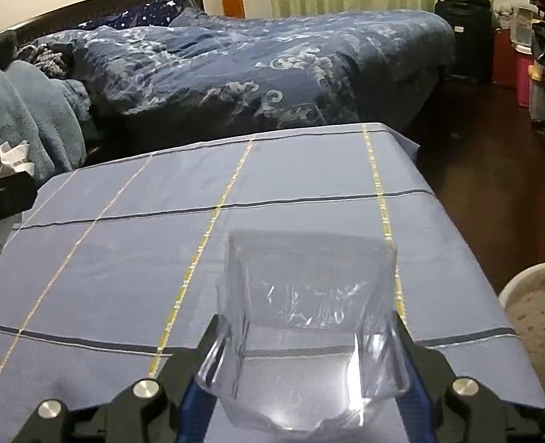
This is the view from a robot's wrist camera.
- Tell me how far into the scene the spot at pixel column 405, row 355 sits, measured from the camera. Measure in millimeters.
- about 88 millimeters
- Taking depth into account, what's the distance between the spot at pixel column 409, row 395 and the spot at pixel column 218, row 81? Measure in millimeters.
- about 646 millimeters
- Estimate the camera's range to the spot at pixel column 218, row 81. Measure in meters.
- about 0.624 meters
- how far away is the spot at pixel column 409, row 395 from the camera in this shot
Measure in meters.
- about 0.076 meters
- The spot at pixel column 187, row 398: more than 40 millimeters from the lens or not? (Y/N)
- Y
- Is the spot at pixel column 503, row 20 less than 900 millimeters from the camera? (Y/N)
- N
